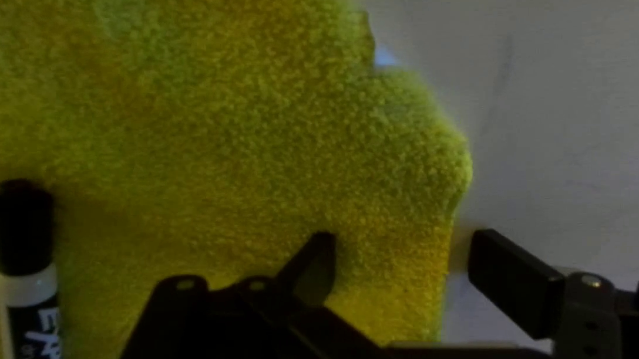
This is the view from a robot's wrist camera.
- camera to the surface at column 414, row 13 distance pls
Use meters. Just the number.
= 0.131
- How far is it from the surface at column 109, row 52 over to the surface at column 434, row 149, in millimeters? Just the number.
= 102
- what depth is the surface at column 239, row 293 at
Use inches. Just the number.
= 4.4
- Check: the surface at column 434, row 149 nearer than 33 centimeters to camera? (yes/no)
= yes
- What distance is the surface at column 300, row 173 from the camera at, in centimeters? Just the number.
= 14.1
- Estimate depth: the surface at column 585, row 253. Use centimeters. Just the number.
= 16.9
